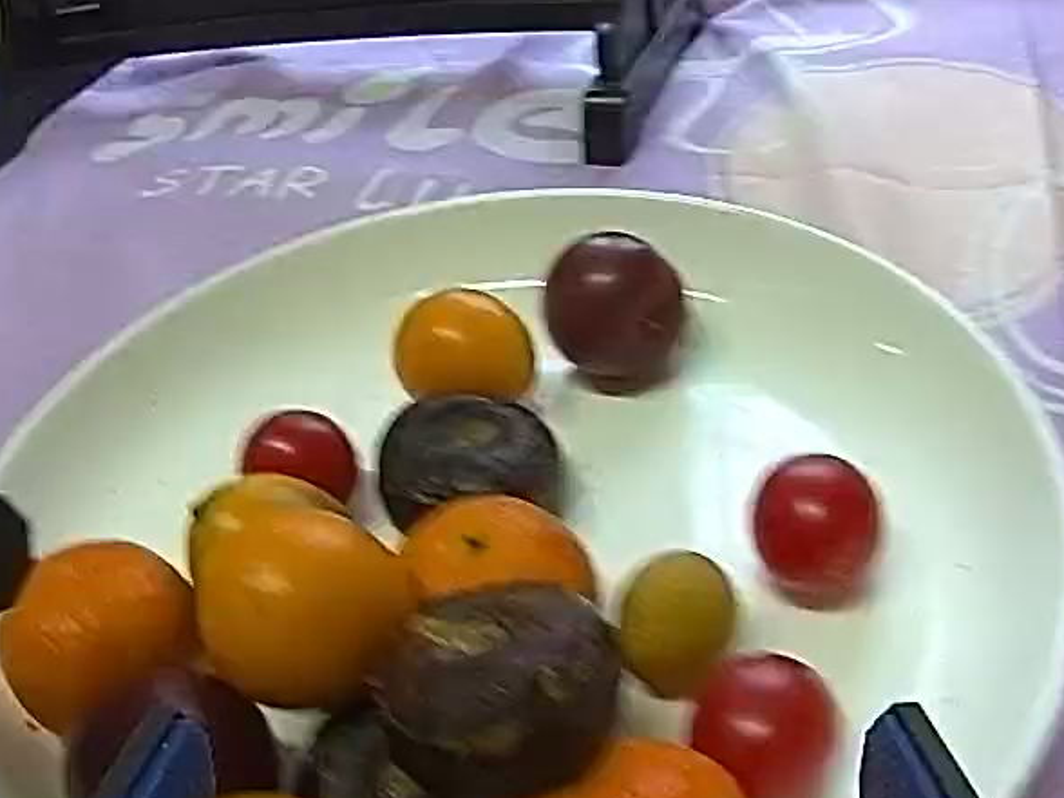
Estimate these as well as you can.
> A hand sweeping in sideways from the left side of the frame would come level with which one first, the dark wrinkled fruit seen at <498, 684> or the yellow-green fruit seen at <679, 603>?
the dark wrinkled fruit
> Someone told to hand over the right one of the yellow-green fruit seen at <679, 603> and the dark wrinkled fruit seen at <498, 684>, as seen in this photo, gives the yellow-green fruit seen at <679, 603>. Was that wrong?
no
